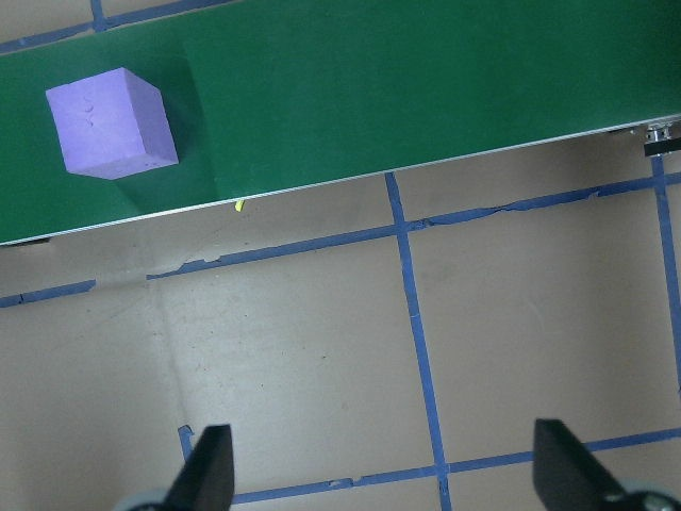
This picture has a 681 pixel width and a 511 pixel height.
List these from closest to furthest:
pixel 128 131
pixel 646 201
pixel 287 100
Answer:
pixel 128 131
pixel 287 100
pixel 646 201

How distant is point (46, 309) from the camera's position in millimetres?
494

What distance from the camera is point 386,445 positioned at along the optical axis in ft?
1.609

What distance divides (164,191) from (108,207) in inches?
1.96

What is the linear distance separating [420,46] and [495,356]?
0.290 meters

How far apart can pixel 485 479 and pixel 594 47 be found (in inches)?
15.85

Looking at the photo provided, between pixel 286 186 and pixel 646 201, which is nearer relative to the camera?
pixel 286 186

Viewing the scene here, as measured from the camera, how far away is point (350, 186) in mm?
468

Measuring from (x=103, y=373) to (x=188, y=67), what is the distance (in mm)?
312

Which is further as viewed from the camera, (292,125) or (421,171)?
(421,171)

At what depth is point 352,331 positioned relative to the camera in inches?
18.94

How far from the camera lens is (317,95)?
39.1cm

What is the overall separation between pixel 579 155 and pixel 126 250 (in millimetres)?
442

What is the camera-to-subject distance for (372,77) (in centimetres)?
38.8

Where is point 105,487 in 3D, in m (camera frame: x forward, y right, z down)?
(0.509, -0.248, 0.241)

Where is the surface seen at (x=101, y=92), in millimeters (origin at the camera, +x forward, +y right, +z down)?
(349, -173, -116)

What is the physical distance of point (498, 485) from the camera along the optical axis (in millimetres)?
489

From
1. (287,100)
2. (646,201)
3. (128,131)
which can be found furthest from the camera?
(646,201)

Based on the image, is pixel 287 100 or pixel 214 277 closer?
pixel 287 100

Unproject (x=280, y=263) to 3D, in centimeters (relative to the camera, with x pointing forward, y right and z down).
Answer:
(47.8, -6.3, 0.8)

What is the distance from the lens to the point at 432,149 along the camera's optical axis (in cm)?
38.8

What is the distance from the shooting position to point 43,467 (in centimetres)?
51.0

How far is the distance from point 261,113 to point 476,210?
0.215 meters
